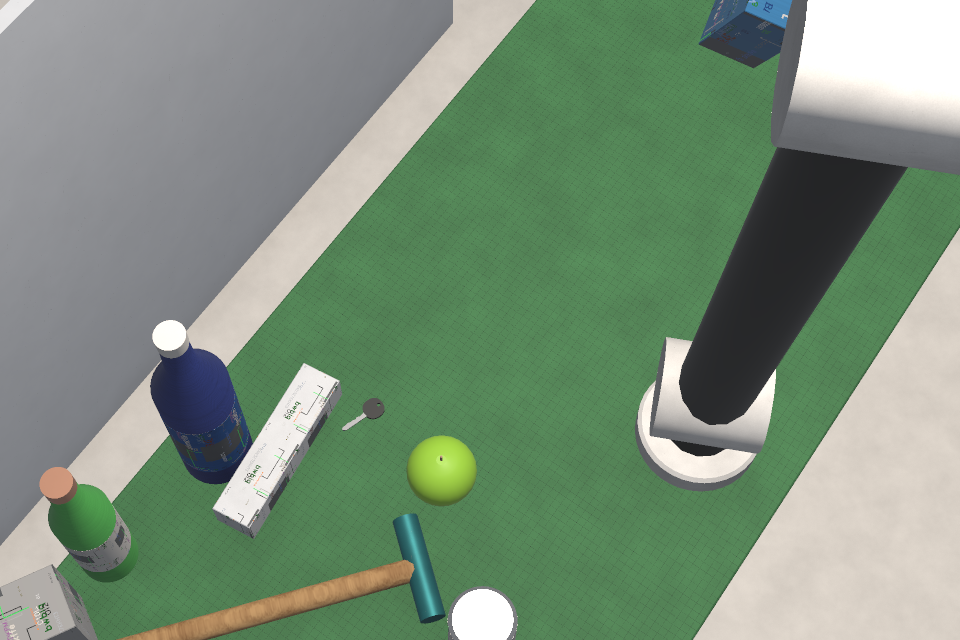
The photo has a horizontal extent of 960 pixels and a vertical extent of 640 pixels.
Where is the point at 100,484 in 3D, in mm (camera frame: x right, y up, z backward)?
(-560, -243, -2247)

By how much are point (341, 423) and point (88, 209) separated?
48.4 centimetres

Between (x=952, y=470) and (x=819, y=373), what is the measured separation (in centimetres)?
70.3

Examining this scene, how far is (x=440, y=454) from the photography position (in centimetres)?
156.0

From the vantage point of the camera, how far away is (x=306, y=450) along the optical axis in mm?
1625

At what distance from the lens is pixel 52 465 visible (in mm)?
2207

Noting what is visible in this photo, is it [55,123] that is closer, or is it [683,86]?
[55,123]

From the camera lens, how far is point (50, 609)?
56.21 inches

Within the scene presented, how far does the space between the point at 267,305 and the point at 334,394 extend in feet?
2.533

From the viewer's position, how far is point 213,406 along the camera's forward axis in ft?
4.742

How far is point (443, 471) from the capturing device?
1.553 meters

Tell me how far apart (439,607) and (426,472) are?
136 millimetres

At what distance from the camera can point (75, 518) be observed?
1416 mm

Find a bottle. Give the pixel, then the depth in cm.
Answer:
[88,526], 143.1 cm

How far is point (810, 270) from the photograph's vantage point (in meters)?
1.062

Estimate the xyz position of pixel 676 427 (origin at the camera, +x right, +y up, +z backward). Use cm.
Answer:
(19.5, -10.7, -151.2)

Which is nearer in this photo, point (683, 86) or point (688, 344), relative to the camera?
point (688, 344)

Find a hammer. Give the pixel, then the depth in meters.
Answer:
(325, 593), 1.540 meters

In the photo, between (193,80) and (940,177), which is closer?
(940,177)
